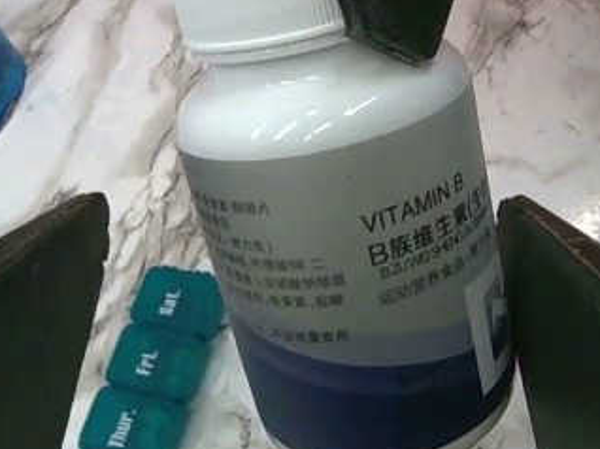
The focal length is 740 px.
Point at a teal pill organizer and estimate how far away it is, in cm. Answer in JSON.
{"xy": [131, 427], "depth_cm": 31.0}
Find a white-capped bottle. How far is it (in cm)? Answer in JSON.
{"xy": [333, 153], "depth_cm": 10.2}
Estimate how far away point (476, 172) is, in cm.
11.6
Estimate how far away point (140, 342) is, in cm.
33.2
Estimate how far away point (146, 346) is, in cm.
33.0
